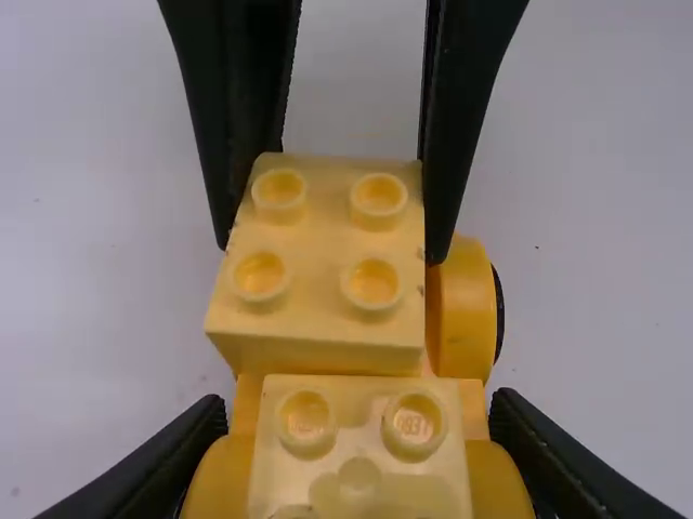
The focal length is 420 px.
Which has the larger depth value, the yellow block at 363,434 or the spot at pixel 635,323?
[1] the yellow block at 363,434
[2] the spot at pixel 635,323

[2] the spot at pixel 635,323

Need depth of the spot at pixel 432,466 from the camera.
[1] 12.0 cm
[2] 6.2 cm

[2] 6.2 cm

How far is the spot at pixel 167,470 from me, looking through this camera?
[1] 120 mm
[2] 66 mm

[2] 66 mm

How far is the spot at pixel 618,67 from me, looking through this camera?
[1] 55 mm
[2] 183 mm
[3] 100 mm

[2] 183 mm

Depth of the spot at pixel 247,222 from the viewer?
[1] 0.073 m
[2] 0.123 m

[1] 0.073 m

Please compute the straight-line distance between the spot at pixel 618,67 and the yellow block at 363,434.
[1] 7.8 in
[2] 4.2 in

[1] 7.8 in

